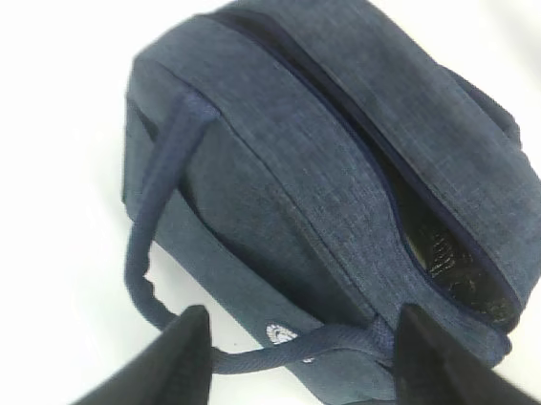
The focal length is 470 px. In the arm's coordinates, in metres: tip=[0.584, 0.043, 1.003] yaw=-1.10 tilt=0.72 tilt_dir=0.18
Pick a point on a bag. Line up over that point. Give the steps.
Bag: pixel (326, 176)
Spot straight below the gripper: (239, 359)
Offset right in the picture ~ 0.018 m
Offset up in the picture ~ 0.067 m
Picture right, in the arm's axes = (cos(yaw), sin(yaw)) = (cos(-1.10), sin(-1.10)) = (0.454, -0.891)
Picture up, in the arm's axes = (-sin(yaw), cos(yaw)) = (0.891, 0.454)
Move = offset right * picture right + offset up * picture up = 0.018 * (0.454, -0.891) + 0.067 * (0.891, 0.454) = (0.068, 0.014) m
Goal = tip + move = (0.584, 0.043) + (0.068, 0.014) = (0.652, 0.057) m
Length of the move = sqrt(0.068**2 + 0.014**2) = 0.069 m
Already lined up (within 0.02 m)? 0.069 >= 0.02, so no
